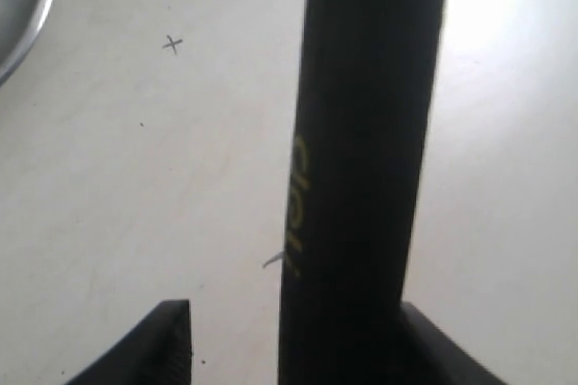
Input: Is the small metal bowl at pixel x=0, y=8 located on the left relative to the gripper in this image? (yes/no)
Output: Yes.
Input: How far past the fingertips, in the pointing direction, is the small metal bowl at pixel x=0, y=8 (centimeters)?
Output: 11.2 cm.
Input: Is moving up or moving down in the wrist cam view what aims the gripper at the small metal bowl at pixel x=0, y=8?
Output: Up.
